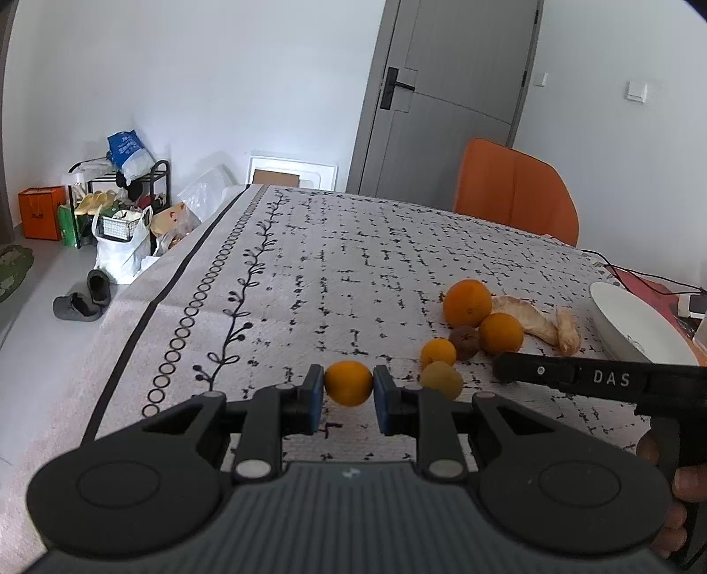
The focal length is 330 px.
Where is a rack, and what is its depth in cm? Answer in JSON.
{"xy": [160, 172], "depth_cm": 146.8}
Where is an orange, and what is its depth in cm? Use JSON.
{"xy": [467, 303], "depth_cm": 25.3}
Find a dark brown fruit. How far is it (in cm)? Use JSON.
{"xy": [465, 337], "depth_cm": 23.1}
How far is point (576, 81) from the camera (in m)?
1.006
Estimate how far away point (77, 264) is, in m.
1.369
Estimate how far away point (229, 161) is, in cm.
157.4
